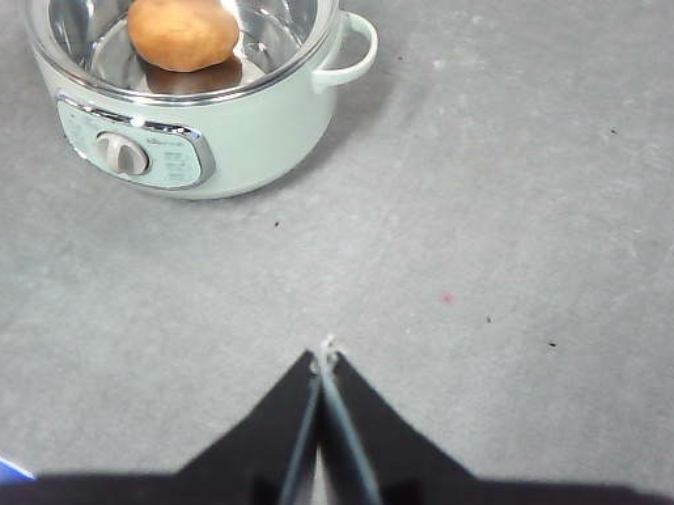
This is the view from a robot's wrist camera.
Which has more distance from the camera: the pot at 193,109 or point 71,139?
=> point 71,139
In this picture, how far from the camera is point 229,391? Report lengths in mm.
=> 443
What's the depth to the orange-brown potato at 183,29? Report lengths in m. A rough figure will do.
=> 0.48
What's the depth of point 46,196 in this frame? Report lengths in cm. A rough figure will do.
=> 51
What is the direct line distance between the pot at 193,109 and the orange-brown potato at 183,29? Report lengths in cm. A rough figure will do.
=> 12
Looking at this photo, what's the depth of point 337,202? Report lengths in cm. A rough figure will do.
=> 53
